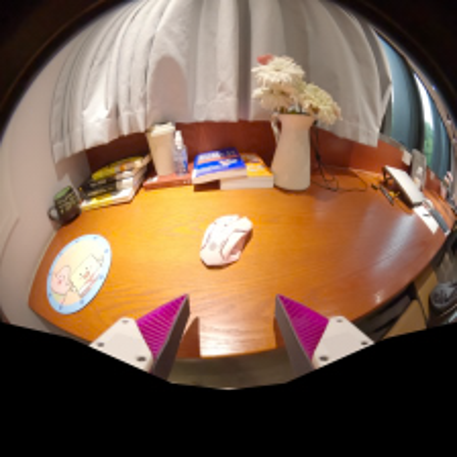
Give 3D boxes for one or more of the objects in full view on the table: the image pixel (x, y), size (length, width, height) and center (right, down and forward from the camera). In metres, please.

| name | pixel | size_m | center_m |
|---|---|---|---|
| white computer mouse | [225, 239] | [0.099, 0.061, 0.039] | [-0.005, 0.023, 0.301] |

